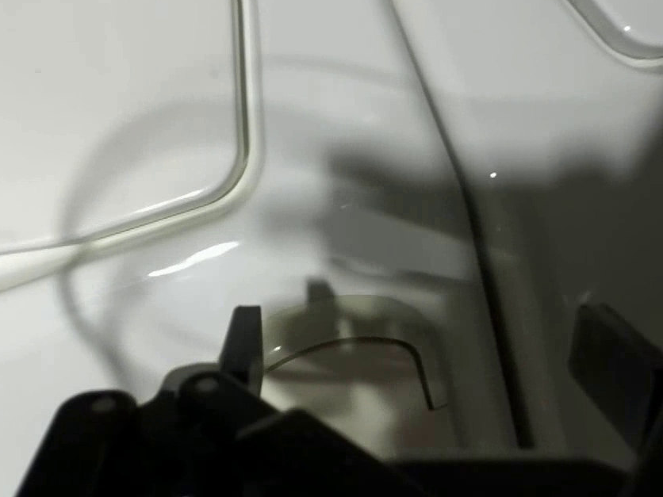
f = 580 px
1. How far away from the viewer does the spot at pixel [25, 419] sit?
26 cm.
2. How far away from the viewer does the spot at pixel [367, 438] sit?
28 cm.
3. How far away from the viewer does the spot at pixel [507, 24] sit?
26 cm.
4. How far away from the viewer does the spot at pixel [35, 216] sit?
24 cm.
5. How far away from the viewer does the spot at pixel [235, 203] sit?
25 cm.
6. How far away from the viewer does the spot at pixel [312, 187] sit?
25 cm.
